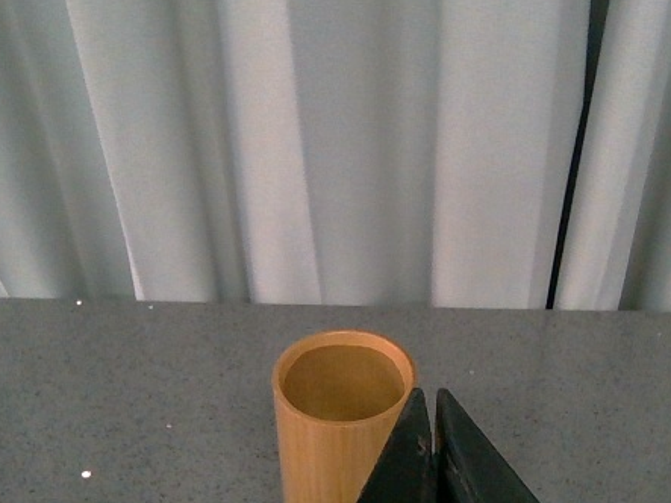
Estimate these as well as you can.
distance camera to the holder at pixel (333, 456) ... 12 in
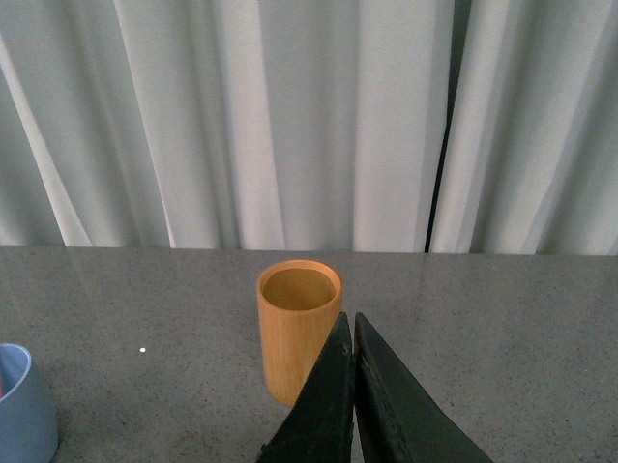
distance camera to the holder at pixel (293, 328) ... 13 in
